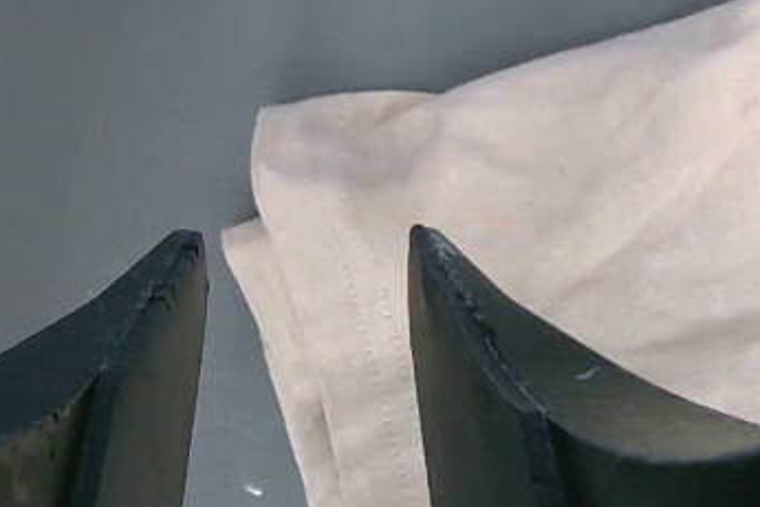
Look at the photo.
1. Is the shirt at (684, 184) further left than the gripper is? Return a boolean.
False
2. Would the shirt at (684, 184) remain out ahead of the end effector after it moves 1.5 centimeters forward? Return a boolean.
True
